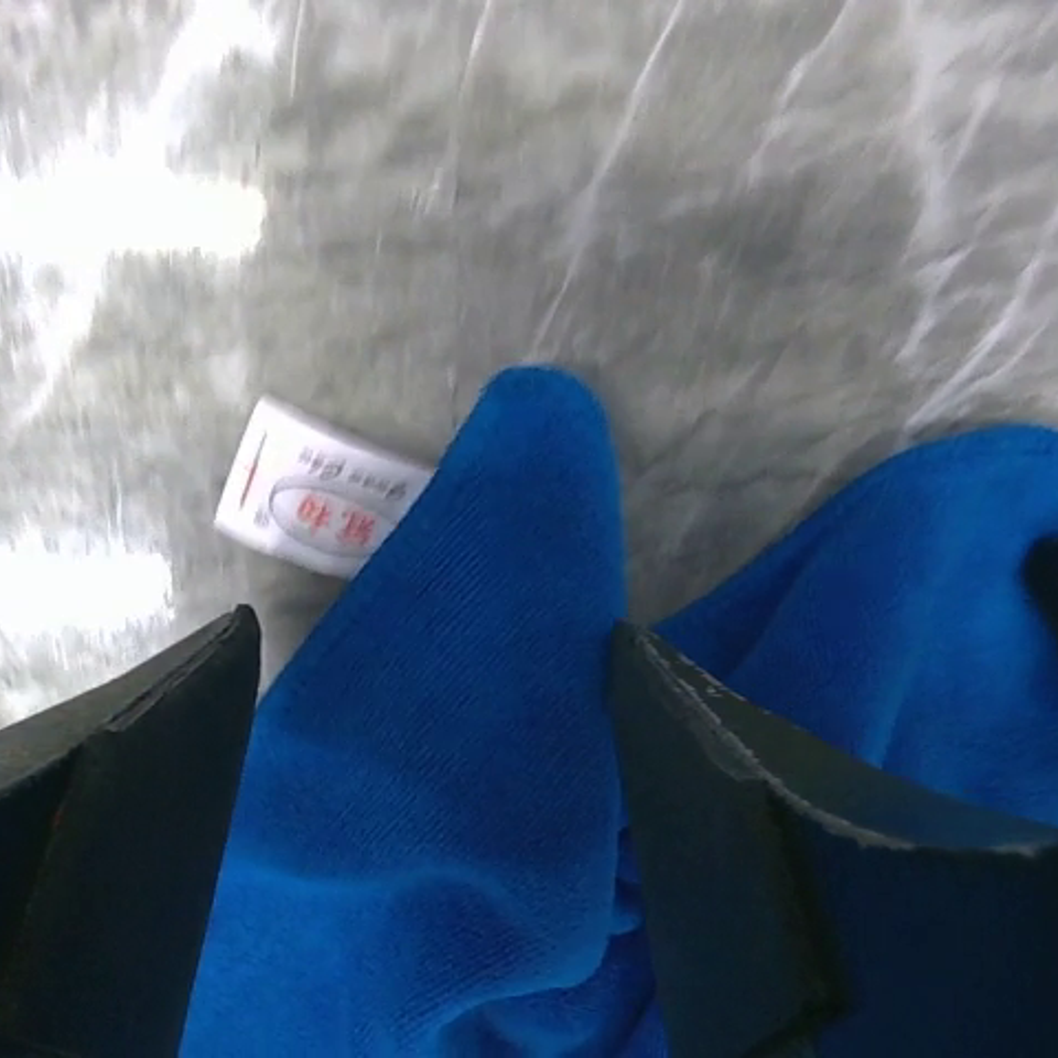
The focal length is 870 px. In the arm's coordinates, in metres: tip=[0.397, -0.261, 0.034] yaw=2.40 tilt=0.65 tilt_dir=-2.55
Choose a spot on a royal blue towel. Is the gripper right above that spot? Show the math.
Royal blue towel: pixel (428, 893)
Where the gripper would land: (432, 636)
Offset right in the image: about -0.001 m
Offset up in the image: about -0.049 m
Image right, in the arm's axes = (cos(yaw), sin(yaw)) = (cos(2.40), sin(2.40)) = (-0.737, 0.675)
Image up, in the arm's axes = (-sin(yaw), cos(yaw)) = (-0.675, -0.737)
Move = offset right * image right + offset up * image up = -0.001 * (-0.737, 0.675) + (-0.049) * (-0.675, -0.737) = (0.034, 0.035) m
Goal = tip + move = (0.397, -0.261) + (0.034, 0.035) = (0.431, -0.226) m
Distance to move = sqrt(0.034^2 + 0.035^2) = 0.049 m
Lined up (within 0.02 m)? 0.049 >= 0.02, so no
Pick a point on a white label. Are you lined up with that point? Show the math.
White label: pixel (316, 497)
Where the gripper would land: (432, 636)
Offset right in the image: about -0.020 m
Offset up in the image: about 0.021 m
Image right, in the arm's axes = (cos(yaw), sin(yaw)) = (cos(2.40), sin(2.40)) = (-0.737, 0.675)
Image up, in the arm's axes = (-sin(yaw), cos(yaw)) = (-0.675, -0.737)
Move = offset right * image right + offset up * image up = -0.020 * (-0.737, 0.675) + 0.021 * (-0.675, -0.737) = (0.001, -0.029) m
Goal = tip + move = (0.397, -0.261) + (0.001, -0.029) = (0.398, -0.290) m
Distance to move = sqrt(0.001^2 + (-0.029)^2) = 0.029 m
Lined up (within 0.02 m)? 0.029 >= 0.02, so no
